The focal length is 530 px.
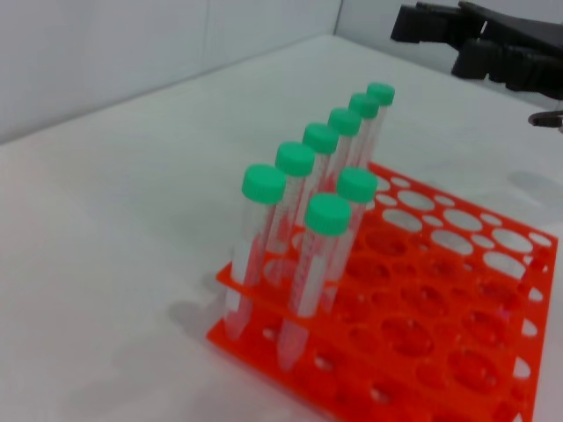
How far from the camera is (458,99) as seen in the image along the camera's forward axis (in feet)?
2.59

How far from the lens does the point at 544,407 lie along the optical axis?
33.1 cm

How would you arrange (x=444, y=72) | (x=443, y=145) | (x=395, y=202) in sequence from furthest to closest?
(x=444, y=72) > (x=443, y=145) > (x=395, y=202)

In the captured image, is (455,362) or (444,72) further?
(444,72)

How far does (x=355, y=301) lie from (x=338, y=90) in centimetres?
46.9

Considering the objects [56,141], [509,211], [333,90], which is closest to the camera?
[56,141]

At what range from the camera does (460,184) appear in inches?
22.08

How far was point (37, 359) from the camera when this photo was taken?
0.28 meters

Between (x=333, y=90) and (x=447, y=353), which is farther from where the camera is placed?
(x=333, y=90)

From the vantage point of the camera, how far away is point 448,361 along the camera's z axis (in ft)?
0.94

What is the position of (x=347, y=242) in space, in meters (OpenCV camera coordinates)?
(0.039, 0.015, 0.289)

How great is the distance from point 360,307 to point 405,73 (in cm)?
63.1

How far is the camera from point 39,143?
0.46 meters

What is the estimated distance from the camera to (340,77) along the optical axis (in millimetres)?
762

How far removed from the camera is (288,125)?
0.59 m

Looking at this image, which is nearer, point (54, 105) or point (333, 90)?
point (54, 105)

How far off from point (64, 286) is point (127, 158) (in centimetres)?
16.4

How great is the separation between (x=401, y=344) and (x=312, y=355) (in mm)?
54

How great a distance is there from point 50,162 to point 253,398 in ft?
0.87

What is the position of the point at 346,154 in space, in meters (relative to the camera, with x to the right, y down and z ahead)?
(0.046, -0.039, 0.348)

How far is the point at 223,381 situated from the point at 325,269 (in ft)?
0.29

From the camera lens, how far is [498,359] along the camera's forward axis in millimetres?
289

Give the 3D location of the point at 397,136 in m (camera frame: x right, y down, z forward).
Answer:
(0.143, -0.090, 0.630)
